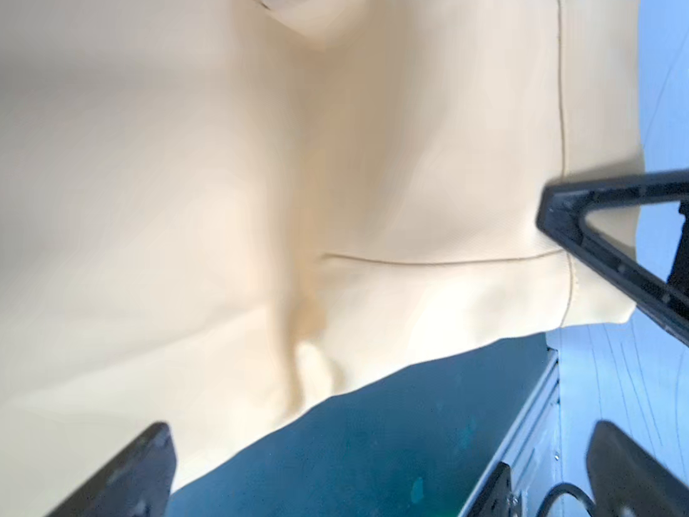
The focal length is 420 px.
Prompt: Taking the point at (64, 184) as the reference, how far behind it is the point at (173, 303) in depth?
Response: Roughly 2.9 centimetres

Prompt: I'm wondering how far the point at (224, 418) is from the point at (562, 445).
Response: Roughly 55.8 centimetres

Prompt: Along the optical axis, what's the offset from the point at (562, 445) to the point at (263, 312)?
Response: Roughly -38.4 centimetres

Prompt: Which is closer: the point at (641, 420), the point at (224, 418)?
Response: The point at (224, 418)

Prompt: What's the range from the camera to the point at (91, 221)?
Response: Roughly 14.9 centimetres

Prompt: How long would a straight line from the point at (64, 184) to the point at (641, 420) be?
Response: Roughly 63.0 centimetres

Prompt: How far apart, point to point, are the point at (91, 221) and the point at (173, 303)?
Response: Roughly 4.0 centimetres

